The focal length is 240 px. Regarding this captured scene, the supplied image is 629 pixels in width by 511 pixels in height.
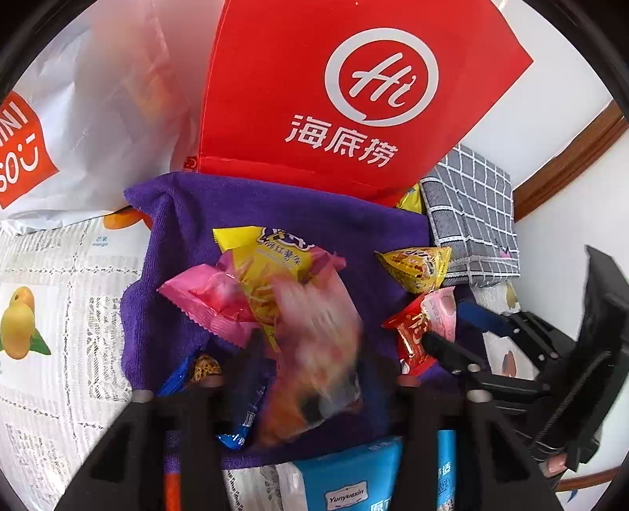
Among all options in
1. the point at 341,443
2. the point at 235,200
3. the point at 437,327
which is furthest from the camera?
the point at 437,327

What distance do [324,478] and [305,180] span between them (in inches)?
8.85

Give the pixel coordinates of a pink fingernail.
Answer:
[556,468]

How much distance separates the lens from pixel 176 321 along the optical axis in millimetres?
130

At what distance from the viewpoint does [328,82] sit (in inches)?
5.15

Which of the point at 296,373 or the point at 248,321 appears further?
the point at 248,321

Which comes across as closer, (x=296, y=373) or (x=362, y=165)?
(x=296, y=373)

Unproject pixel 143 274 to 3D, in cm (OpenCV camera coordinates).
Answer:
(-10.8, 1.0, 12.6)

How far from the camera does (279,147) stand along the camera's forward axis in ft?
0.586

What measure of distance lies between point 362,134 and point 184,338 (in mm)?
195

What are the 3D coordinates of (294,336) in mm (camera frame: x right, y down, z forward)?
(-9, 37, 106)

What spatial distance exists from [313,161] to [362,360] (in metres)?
0.166

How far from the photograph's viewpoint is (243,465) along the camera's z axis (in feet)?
0.312

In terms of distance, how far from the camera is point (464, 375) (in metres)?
0.117

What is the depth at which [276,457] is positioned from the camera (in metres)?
0.103

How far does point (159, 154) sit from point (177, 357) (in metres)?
0.156

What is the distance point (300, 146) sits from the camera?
0.593 ft

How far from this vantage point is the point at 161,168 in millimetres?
167
